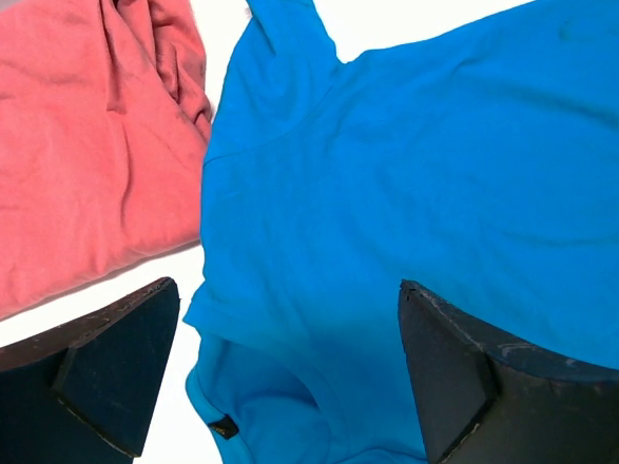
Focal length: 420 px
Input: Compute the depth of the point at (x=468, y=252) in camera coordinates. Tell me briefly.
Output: Estimated at 11.8 inches.
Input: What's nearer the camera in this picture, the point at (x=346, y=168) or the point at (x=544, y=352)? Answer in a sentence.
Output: The point at (x=544, y=352) is in front.
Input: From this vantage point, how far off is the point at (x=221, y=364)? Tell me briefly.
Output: Approximately 11.6 inches.
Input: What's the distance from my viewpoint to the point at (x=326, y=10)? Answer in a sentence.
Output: I'd estimate 13.0 inches.
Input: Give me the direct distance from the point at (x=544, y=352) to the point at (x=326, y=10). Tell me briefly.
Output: 12.6 inches or so.
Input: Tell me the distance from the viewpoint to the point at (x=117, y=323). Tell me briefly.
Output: About 4.0 inches.
